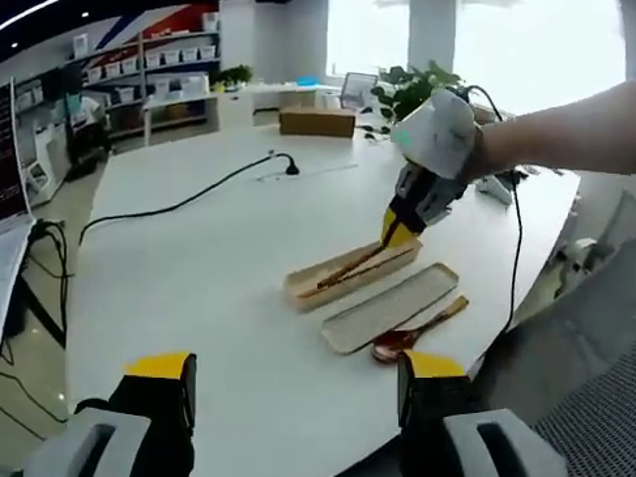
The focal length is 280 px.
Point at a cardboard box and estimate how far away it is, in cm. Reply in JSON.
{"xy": [298, 120], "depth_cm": 100.5}
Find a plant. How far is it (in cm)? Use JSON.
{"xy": [414, 85], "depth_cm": 88.6}
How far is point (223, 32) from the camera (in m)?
4.144
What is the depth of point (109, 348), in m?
0.264
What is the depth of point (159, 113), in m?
4.098
